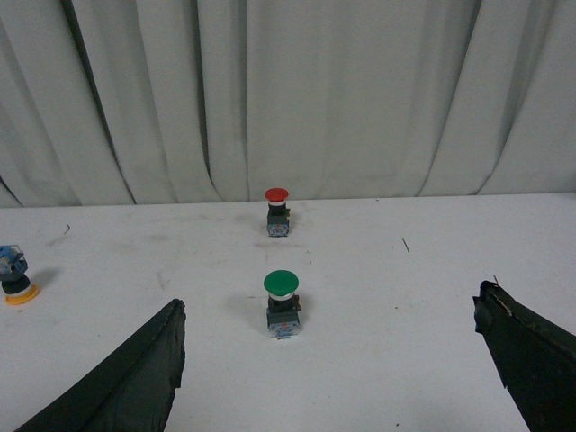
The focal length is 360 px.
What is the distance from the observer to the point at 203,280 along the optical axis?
0.515 m

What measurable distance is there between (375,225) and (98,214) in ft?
1.709

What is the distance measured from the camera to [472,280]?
497 millimetres

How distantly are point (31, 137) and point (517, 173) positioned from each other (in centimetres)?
89.0

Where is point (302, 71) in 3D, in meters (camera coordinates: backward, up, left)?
(-0.558, 0.232, -0.022)

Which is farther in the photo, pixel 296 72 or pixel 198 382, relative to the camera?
pixel 296 72

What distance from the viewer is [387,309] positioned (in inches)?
17.94

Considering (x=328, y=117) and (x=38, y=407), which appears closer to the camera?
(x=38, y=407)

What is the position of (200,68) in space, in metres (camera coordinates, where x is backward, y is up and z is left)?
(-0.565, 0.240, 0.140)

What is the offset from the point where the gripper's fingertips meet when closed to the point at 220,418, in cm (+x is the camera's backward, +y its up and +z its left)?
(-24.2, -16.8, 7.3)

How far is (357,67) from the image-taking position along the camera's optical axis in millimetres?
556

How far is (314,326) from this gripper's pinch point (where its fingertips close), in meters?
0.351

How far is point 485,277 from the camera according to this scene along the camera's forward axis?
0.502m

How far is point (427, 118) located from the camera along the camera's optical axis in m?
0.611

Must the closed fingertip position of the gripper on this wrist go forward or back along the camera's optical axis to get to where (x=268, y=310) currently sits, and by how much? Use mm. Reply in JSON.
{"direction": "forward", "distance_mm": 306}

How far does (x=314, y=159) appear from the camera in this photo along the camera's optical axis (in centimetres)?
64.8

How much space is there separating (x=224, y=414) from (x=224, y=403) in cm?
1.1

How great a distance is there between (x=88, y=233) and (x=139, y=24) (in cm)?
35.6

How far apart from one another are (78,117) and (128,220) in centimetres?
19.4

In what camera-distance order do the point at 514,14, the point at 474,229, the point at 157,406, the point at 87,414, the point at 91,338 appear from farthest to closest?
the point at 474,229, the point at 514,14, the point at 91,338, the point at 157,406, the point at 87,414

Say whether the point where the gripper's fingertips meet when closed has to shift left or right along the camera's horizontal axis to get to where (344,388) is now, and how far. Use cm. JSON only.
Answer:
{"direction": "right", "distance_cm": 4.9}

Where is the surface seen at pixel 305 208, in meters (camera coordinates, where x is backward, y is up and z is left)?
(-0.680, 0.023, -0.032)

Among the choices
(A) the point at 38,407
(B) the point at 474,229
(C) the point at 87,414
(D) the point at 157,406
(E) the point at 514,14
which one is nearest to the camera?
(C) the point at 87,414

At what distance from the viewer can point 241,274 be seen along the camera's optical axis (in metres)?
0.522

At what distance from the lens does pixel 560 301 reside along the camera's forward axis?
0.458m

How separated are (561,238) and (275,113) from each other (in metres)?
0.507

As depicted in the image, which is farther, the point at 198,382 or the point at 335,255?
the point at 335,255
